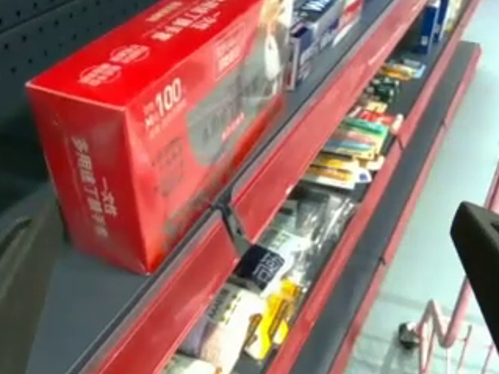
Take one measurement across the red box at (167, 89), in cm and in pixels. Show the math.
Actual span ≈ 12.4 cm
Edges: (128, 22), (224, 183)
Span in the image = √((224 − 128)² + (183 − 22)²) = 187 px
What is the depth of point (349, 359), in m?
1.311
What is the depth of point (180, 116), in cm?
29.6
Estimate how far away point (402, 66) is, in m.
1.385
